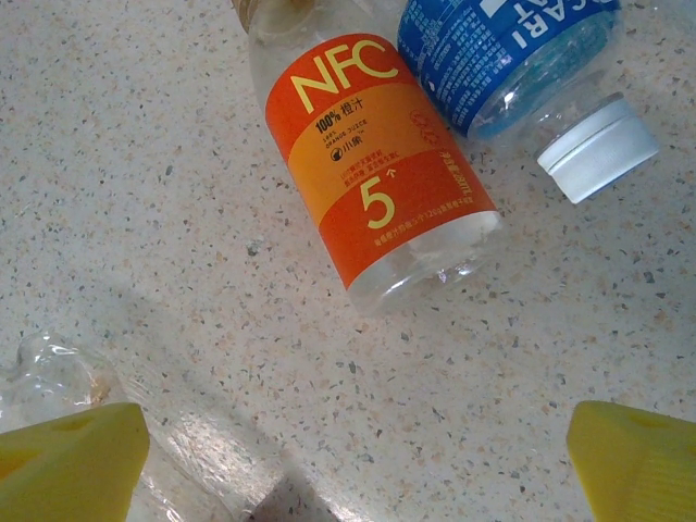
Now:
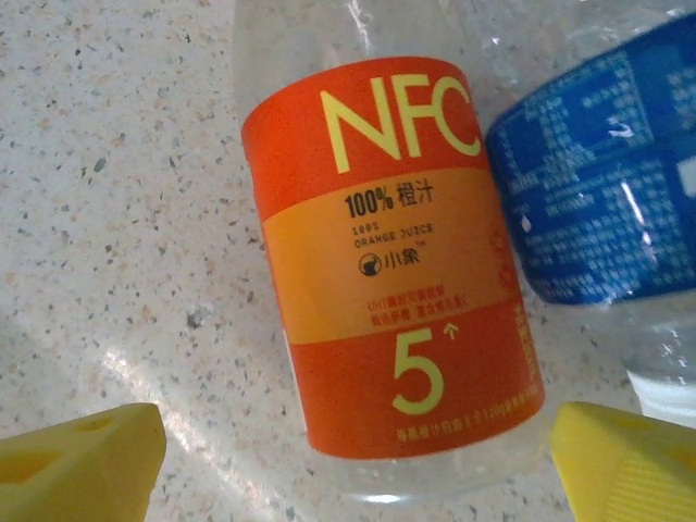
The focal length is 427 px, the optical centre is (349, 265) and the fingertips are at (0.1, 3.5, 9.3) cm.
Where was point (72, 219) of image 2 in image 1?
[158, 210]
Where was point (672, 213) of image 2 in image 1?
[486, 30]
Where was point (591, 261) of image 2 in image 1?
[464, 81]
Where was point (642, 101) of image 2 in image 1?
out of view
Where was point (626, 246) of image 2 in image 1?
[474, 60]
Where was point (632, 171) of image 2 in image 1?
[460, 18]
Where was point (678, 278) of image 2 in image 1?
[504, 63]
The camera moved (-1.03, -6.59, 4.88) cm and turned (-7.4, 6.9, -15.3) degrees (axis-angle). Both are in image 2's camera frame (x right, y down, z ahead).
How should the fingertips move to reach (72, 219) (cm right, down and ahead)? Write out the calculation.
Match in image 1: (158, 210)
Lens distortion: small
Corrected for the turn = (158, 210) rotated by (7.4, -6.9, 15.3) degrees = (117, 87)
Shift in y = 87 - 219 = -132 px
Pixels from centre = 87 - 265 = -178 px
Depth = (focal length · move down - pixels from centre · move ahead) / shift = (427 · (-6.59) - (-178) · 4.88) / (-132) = (-2813.93 - (-868.64)) / (-132) = -1945.29 / (-132) = 14.7 cm
Right of the camera ≈ -9.7 cm
Down from the camera ≈ -1.6 cm
Offset = (right, down, depth) - fingertips = (-9.7, -1.6, 14.7) - (0.1, 3.5, 9.3) = (-9.8, -5.1, 5.4) cm
Between the fingers? no
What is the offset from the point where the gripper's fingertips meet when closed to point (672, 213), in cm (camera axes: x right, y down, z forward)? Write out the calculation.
Match in image 1: (486, 30)
Lens distortion: small
Corrected for the turn = (486, 30) rotated by (7.4, -6.9, 15.3) degrees = (506, 6)
Shift in y = 6 - 213 = -207 px
Pixels from centre = 6 - 265 = -259 px
Depth = (focal length · move down - pixels from centre · move ahead) / shift = (427 · (-6.59) - (-259) · 4.88) / (-207) = (-2813.93 - (-1263.92)) / (-207) = -1550.01 / (-207) = 7.5 cm
Right of the camera = (x - centre x) · depth / focal length = (672 - 349) · 7.5 / 427 = 5.7 cm
Down from the camera = (y - centre y) · depth / focal length = (213 - 265) · 7.5 / 427 = -0.9 cm
Offset = (right, down, depth) - fingertips = (5.7, -0.9, 7.5) - (0.1, 3.5, 9.3) = (5.6, -4.4, -1.8) cm
Between the fingers? no
